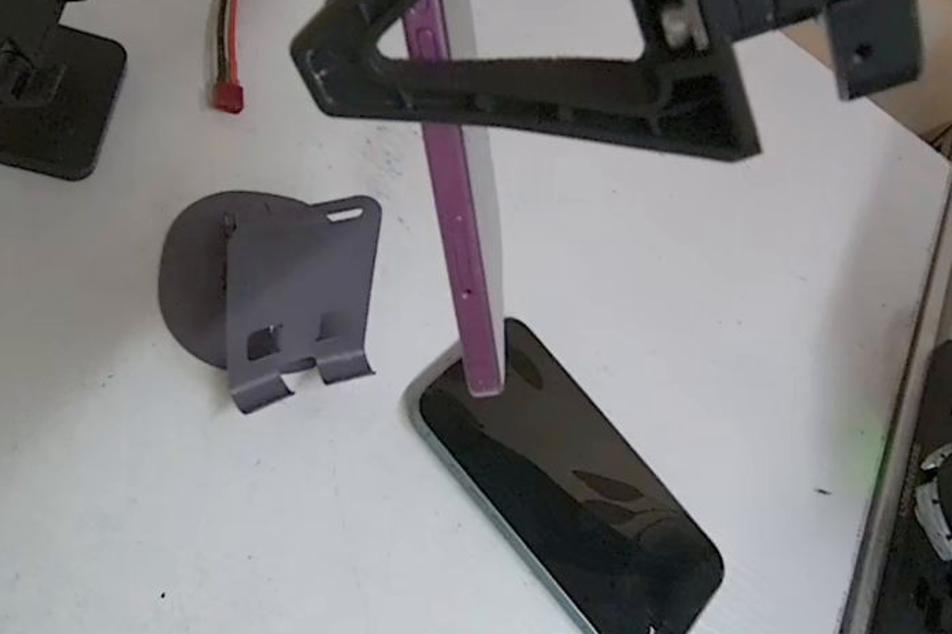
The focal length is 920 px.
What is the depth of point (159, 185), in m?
0.403
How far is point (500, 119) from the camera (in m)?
0.162
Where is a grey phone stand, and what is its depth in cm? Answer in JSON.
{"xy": [270, 292], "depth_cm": 34.0}
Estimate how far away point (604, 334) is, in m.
0.452
